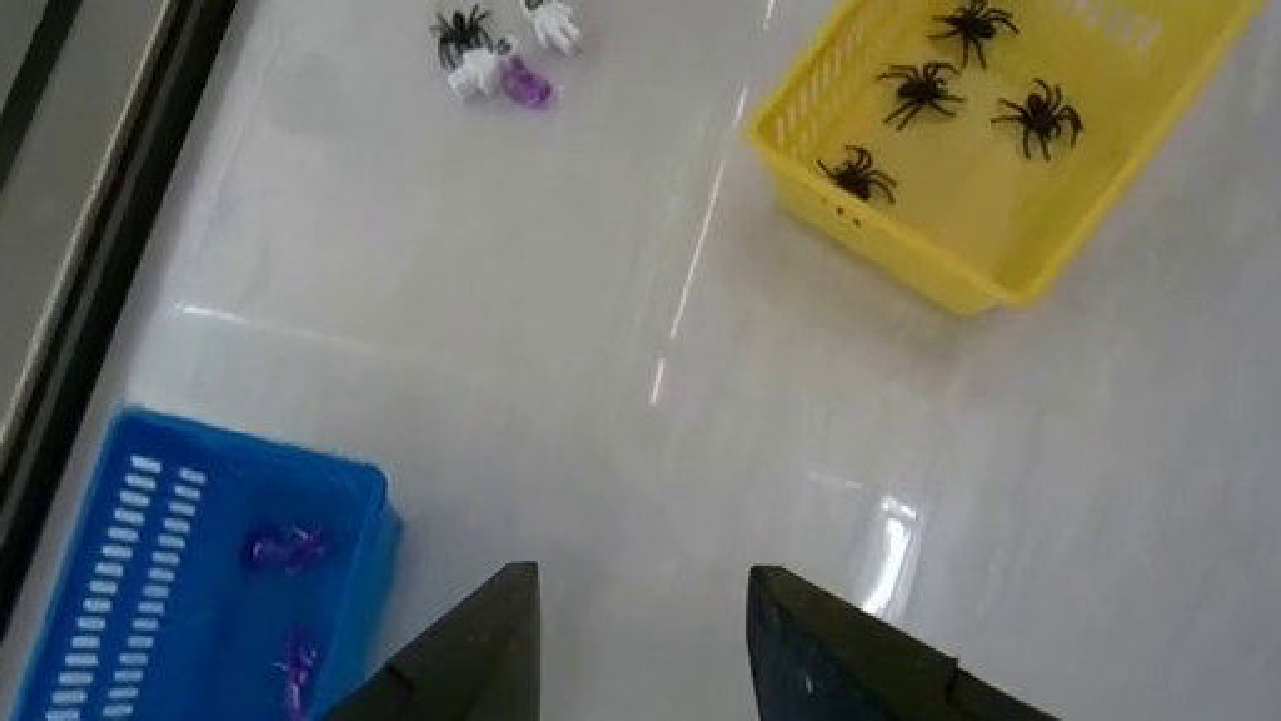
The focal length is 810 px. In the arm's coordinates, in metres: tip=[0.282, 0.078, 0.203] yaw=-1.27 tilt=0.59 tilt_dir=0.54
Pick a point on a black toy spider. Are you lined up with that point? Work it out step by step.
Black toy spider: pixel (1047, 113)
Spot straight below the gripper: (688, 627)
Offset right in the picture ≈ 0.147 m
Offset up in the picture ≈ 0.196 m
Picture right, in the arm's axes = (cos(yaw), sin(yaw)) = (cos(-1.27), sin(-1.27)) = (0.296, -0.955)
Picture up, in the arm's axes = (-sin(yaw), cos(yaw)) = (0.955, 0.296)
Move = offset right * picture right + offset up * picture up = 0.147 * (0.296, -0.955) + 0.196 * (0.955, 0.296) = (0.231, -0.082) m
New position = tip + move = (0.282, 0.078) + (0.231, -0.082) = (0.513, -0.004) m
Length of the move = sqrt(0.231^2 + (-0.082)^2) = 0.245 m
Lined up (within 0.02 m)? 0.245 >= 0.02, so no
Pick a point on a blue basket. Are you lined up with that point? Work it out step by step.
Blue basket: pixel (156, 689)
Spot straight below the gripper: (688, 627)
Offset right in the picture ≈ -0.217 m
Offset up in the picture ≈ -0.026 m
Picture right, in the arm's axes = (cos(yaw), sin(yaw)) = (cos(-1.27), sin(-1.27)) = (0.296, -0.955)
Picture up, in the arm's axes = (-sin(yaw), cos(yaw)) = (0.955, 0.296)
Move = offset right * picture right + offset up * picture up = -0.217 * (0.296, -0.955) + (-0.026) * (0.955, 0.296) = (-0.089, 0.200) m
New position = tip + move = (0.282, 0.078) + (-0.089, 0.200) = (0.193, 0.278) m
Length of the move = sqrt((-0.089)^2 + 0.200^2) = 0.219 m
Lined up (within 0.02 m)? 0.219 >= 0.02, so no
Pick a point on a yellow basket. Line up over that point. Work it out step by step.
Yellow basket: pixel (979, 234)
Spot straight below the gripper: (688, 627)
Offset right in the picture ≈ 0.117 m
Offset up in the picture ≈ 0.149 m
Picture right, in the arm's axes = (cos(yaw), sin(yaw)) = (cos(-1.27), sin(-1.27)) = (0.296, -0.955)
Picture up, in the arm's axes = (-sin(yaw), cos(yaw)) = (0.955, 0.296)
Move = offset right * picture right + offset up * picture up = 0.117 * (0.296, -0.955) + 0.149 * (0.955, 0.296) = (0.177, -0.068) m
New position = tip + move = (0.282, 0.078) + (0.177, -0.068) = (0.459, 0.010) m
Length of the move = sqrt(0.177^2 + (-0.068)^2) = 0.190 m
Lined up before the move (within 0.02 m)? 0.190 >= 0.02, so no
